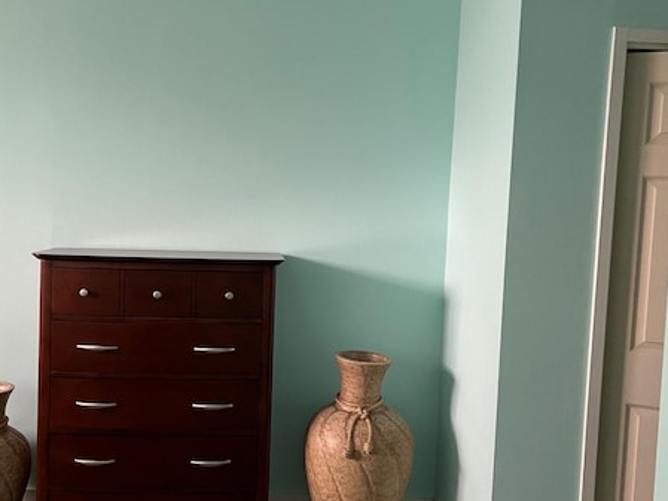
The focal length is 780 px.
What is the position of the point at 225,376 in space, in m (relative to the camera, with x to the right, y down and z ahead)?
(-0.41, 0.48, 2.92)

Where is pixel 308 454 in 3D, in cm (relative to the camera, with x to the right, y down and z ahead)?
(-10, 80, 307)

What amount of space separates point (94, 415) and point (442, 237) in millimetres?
1606

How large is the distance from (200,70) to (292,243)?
820mm

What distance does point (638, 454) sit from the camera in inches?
108

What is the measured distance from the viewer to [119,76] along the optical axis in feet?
10.6

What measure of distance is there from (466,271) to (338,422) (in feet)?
2.53

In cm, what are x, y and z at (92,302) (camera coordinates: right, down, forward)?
(-89, 19, 284)

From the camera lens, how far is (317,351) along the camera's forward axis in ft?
11.1

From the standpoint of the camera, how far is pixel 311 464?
3.03 meters

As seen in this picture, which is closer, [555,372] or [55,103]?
[555,372]

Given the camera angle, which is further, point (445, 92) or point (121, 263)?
point (445, 92)

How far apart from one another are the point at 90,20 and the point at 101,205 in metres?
0.77

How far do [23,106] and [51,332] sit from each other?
1005 millimetres

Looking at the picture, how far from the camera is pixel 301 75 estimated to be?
3.30 m

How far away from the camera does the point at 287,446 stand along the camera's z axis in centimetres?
338

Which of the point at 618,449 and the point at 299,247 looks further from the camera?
the point at 299,247

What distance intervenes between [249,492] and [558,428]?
1160mm

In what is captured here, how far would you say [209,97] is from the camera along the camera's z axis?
3.27m

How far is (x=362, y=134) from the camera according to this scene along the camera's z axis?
3.34 m

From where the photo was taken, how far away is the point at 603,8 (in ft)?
8.65
